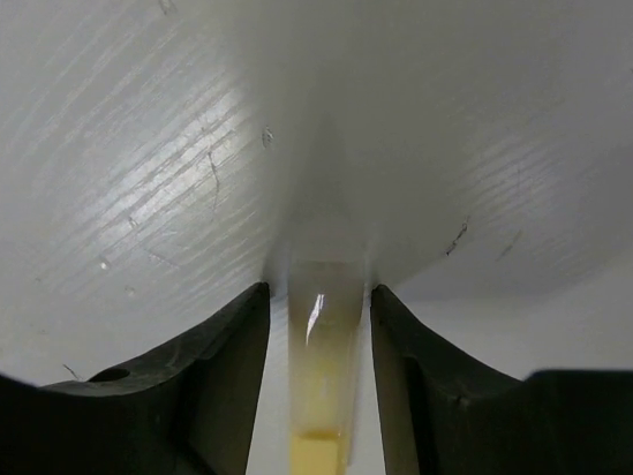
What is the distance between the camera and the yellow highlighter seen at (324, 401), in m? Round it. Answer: Maybe 0.16 m.
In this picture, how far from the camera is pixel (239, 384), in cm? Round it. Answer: It's roughly 11 cm from the lens.
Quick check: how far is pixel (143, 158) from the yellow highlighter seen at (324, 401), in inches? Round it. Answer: Best guess: 4 in.
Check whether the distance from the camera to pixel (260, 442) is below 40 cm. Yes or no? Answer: yes
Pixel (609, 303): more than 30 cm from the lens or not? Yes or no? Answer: no
